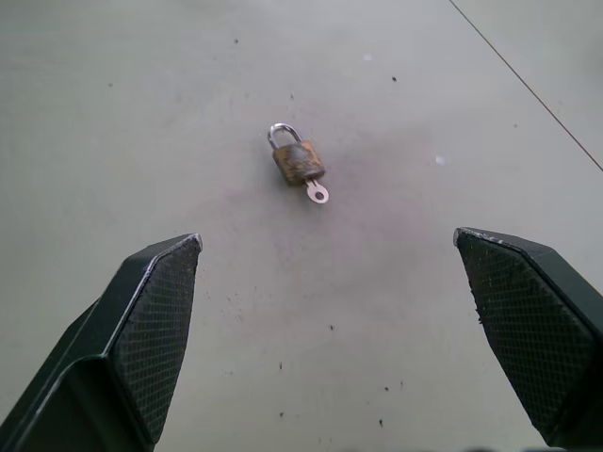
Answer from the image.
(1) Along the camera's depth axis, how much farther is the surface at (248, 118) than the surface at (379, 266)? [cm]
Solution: 4.0
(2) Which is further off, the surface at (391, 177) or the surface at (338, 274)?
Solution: surface at (391, 177)
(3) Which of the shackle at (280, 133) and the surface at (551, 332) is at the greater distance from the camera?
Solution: shackle at (280, 133)
